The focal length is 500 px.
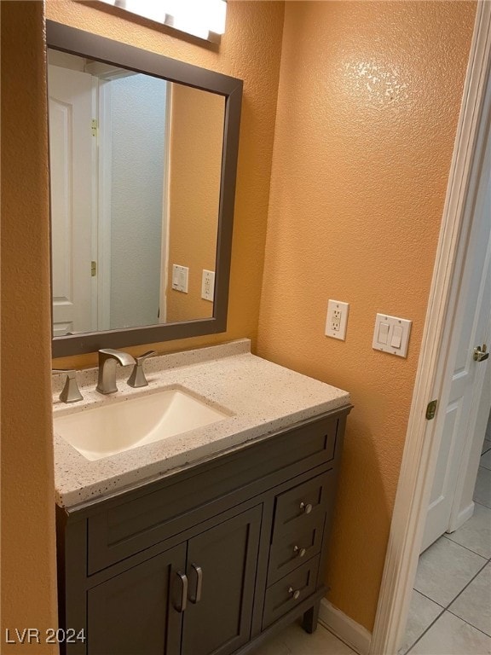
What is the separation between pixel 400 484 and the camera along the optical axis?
1.56 metres

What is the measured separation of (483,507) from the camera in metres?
2.61

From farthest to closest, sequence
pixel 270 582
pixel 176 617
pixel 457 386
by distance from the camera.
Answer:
pixel 457 386 > pixel 270 582 > pixel 176 617

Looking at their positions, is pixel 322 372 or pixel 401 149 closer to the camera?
pixel 401 149

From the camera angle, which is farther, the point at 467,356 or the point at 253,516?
the point at 467,356

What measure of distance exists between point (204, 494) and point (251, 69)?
1354mm

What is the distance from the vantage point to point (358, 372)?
1.63m

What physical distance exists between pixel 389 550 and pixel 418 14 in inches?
62.8

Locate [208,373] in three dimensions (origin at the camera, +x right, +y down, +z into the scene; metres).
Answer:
(-0.12, 0.15, 1.66)

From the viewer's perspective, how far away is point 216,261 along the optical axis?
174 centimetres

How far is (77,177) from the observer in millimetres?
1378

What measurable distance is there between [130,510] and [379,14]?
1.50 meters

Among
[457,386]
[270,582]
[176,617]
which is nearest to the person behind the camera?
[176,617]

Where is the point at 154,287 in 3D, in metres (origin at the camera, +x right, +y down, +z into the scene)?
(-0.30, -0.13, 1.62)

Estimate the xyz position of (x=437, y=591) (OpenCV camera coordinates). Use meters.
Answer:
(0.77, 1.06, 2.00)

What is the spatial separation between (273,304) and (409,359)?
22.8 inches

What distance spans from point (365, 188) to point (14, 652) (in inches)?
56.0

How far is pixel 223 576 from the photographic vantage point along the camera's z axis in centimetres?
135

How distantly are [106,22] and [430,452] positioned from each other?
1.52 m

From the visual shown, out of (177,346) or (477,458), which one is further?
(477,458)

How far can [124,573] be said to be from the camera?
110 cm

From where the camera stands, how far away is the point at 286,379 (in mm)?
1663

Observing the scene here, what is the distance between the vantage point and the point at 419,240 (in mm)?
1438
